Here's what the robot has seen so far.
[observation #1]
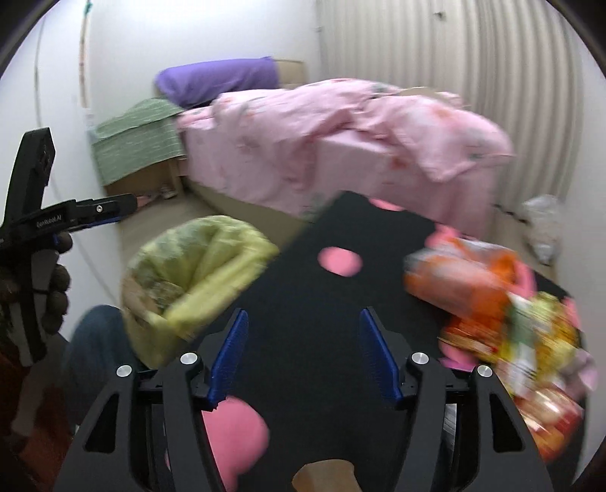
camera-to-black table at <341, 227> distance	32.1 cm
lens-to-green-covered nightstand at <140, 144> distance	116.7 cm
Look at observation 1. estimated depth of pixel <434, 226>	33.6 cm
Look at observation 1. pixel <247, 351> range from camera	18.4 cm
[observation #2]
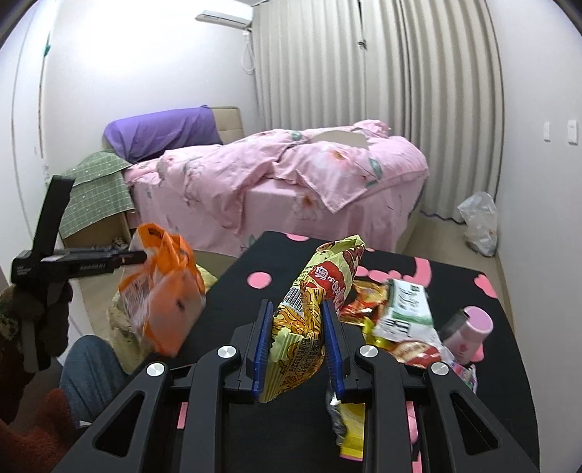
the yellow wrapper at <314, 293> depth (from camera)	12.7 cm
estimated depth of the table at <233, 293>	36.7 cm
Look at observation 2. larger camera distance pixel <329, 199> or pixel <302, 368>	pixel <329, 199>
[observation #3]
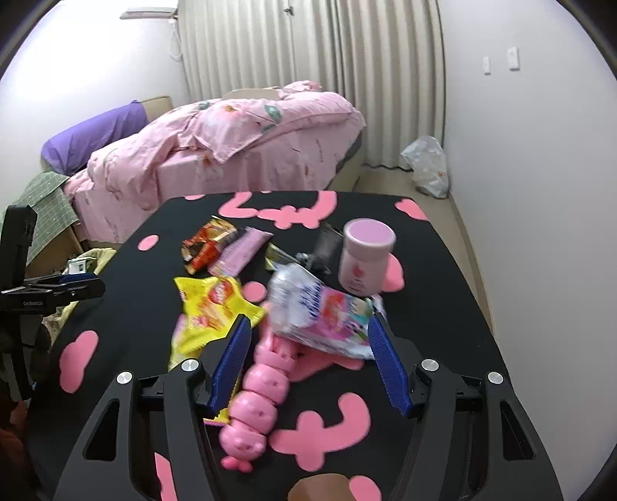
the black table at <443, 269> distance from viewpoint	27.7 cm
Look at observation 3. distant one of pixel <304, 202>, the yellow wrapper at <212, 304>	pixel <304, 202>
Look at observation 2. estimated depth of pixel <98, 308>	101.8 cm
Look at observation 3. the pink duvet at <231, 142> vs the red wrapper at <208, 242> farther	the pink duvet
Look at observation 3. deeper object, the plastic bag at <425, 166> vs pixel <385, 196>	the plastic bag at <425, 166>
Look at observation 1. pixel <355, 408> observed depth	14.8 cm
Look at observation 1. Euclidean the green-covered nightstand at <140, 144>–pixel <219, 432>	170.6 cm
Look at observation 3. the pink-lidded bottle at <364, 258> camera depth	22.1 cm
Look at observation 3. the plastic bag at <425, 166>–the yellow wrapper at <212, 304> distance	170.2 cm
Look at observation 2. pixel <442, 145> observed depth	170.3 cm
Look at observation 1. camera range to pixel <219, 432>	12.7 cm
